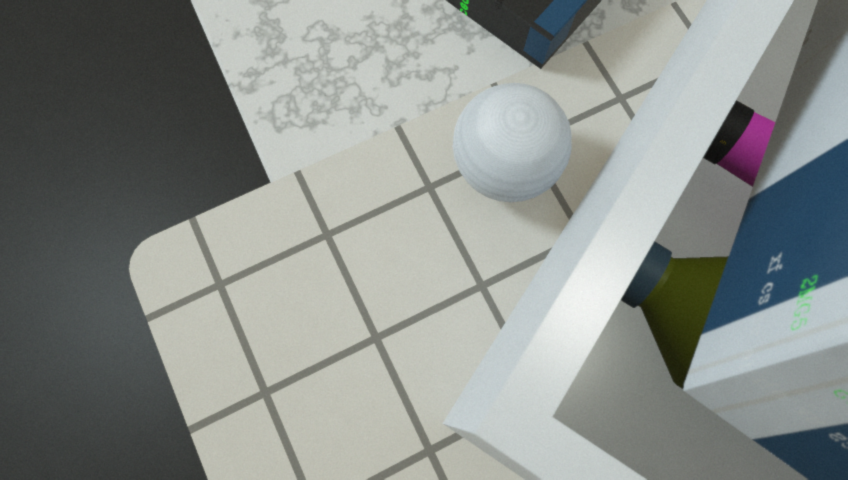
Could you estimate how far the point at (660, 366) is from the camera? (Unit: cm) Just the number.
30.3

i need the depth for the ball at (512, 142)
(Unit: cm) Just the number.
27.7

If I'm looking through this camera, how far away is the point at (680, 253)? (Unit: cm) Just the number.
31.8

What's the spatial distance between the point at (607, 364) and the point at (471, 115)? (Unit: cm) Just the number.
13.5

